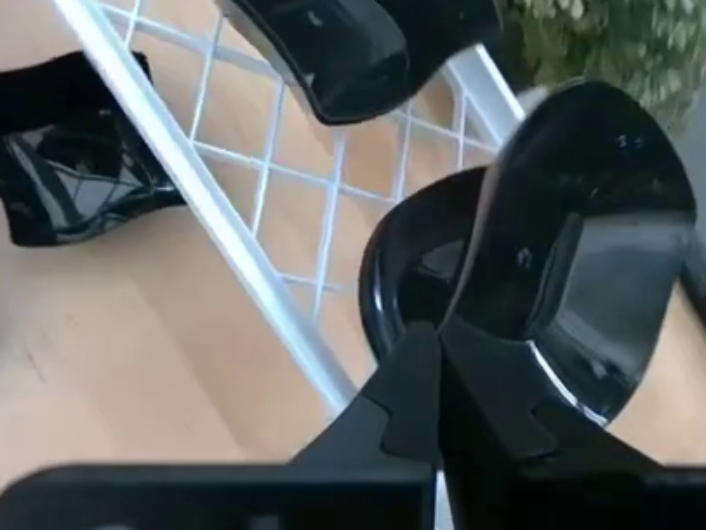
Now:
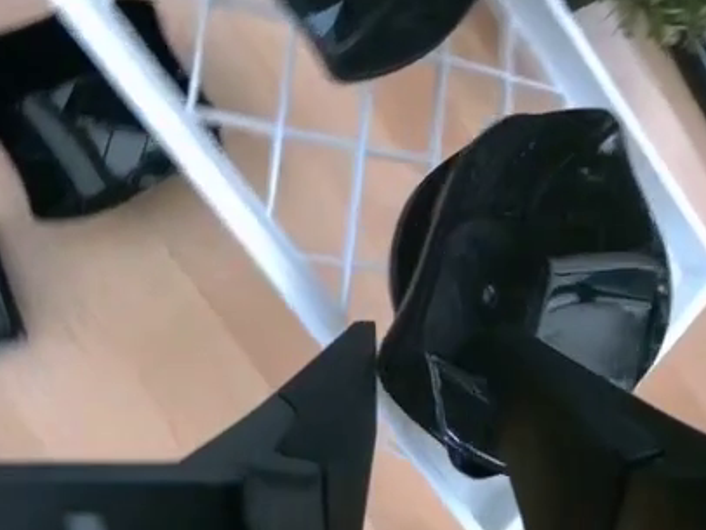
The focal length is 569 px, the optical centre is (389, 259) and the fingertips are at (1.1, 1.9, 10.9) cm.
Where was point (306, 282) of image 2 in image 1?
[284, 297]
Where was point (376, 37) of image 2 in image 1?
[354, 93]
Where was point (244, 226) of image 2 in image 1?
[231, 243]
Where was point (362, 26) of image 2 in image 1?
[342, 84]
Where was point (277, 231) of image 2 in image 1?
[260, 251]
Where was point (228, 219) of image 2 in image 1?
[218, 235]
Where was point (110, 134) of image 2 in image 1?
[79, 181]
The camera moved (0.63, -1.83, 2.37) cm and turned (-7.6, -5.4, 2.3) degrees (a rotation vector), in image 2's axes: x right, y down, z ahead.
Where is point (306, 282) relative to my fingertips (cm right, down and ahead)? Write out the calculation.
Same point in image 1: (284, 297)
Lens distortion: small
With the camera's turn undone = (284, 297) rotated by (7.6, 5.4, -2.3) degrees = (339, 224)
Parallax in y = 224 − 282 = -58 px
Pixels from centre = 224 − 259 = -35 px
Depth = (focal length × move down − pixels from centre × move ahead) / parallax = (569 × (-1.83) − (-35) × 2.37) / (-58) = (-1041.27 − (-82.95)) / (-58) = -958.32 / (-58) = 16.5 cm
Right of the camera = (x − centre x) × depth / focal length = (306 − 389) × 16.5 / 569 = -2.4 cm
Down from the camera = (y − centre y) × depth / focal length = (282 − 259) × 16.5 / 569 = 0.7 cm
From the fingertips = (right, down, depth) − fingertips = (-2.4, 0.7, 16.5) − (1.1, 1.9, 10.9) = (-3.5, -1.2, 5.6) cm
If I closed now, would that point be between the fingertips? no
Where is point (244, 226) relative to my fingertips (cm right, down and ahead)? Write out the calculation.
Same point in image 1: (231, 243)
Lens distortion: small
With the camera's turn undone = (231, 243) rotated by (7.6, 5.4, -2.3) degrees = (284, 173)
Parallax in y = 173 − 226 = -53 px
Pixels from centre = 173 − 259 = -86 px
Depth = (focal length × move down − pixels from centre × move ahead) / parallax = (569 × (-1.83) − (-86) × 2.37) / (-53) = (-1041.27 − (-203.82)) / (-53) = -837.45 / (-53) = 15.8 cm
Right of the camera = (x − centre x) × depth / focal length = (244 − 389) × 15.8 / 569 = -4.0 cm
Down from the camera = (y − centre y) × depth / focal length = (226 − 259) × 15.8 / 569 = -0.9 cm
From the fingertips = (right, down, depth) − fingertips = (-4.0, -0.9, 15.8) − (1.1, 1.9, 10.9) = (-5.1, -2.8, 4.9) cm
If I closed now, would that point be between the fingertips? no
